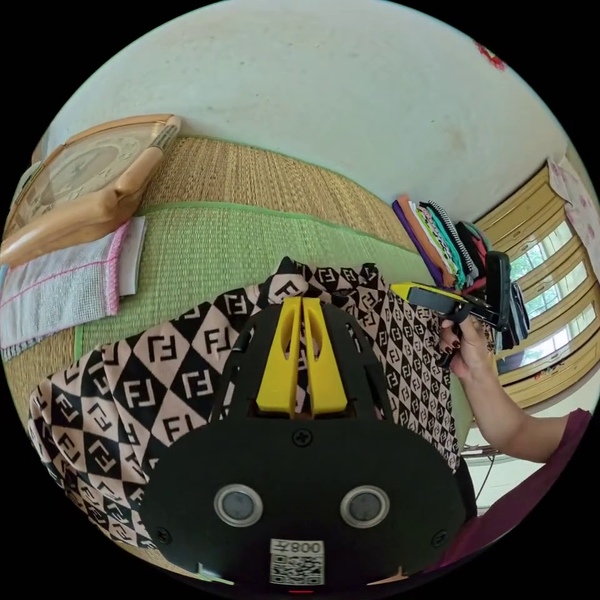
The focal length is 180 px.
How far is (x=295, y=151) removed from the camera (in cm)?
42.4

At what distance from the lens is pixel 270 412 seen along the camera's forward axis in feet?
0.201

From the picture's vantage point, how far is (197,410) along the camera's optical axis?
13.1 centimetres

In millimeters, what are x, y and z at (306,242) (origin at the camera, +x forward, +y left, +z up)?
(303, -10, 112)

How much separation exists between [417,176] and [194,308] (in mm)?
987

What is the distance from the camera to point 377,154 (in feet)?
1.532

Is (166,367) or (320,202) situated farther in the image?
(320,202)

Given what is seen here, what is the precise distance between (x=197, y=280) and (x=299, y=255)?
0.533 feet

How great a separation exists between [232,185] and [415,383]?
536 mm

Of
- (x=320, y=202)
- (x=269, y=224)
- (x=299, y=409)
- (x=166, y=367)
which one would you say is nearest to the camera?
(x=166, y=367)

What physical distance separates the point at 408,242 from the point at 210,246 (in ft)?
2.430

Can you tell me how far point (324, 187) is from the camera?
436 mm

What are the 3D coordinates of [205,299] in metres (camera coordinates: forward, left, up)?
(0.186, 0.110, 0.007)

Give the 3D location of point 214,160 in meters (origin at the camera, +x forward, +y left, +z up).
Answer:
(0.278, 0.189, 0.315)

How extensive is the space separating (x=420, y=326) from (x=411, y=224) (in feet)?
1.852

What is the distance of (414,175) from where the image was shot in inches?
22.94

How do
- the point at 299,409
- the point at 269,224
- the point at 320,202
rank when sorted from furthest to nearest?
the point at 320,202 → the point at 269,224 → the point at 299,409

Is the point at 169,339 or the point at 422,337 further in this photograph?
the point at 422,337

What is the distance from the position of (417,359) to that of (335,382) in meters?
0.373

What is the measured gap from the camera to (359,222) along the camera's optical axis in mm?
455

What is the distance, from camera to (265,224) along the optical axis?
10.76 inches

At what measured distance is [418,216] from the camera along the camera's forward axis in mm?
647
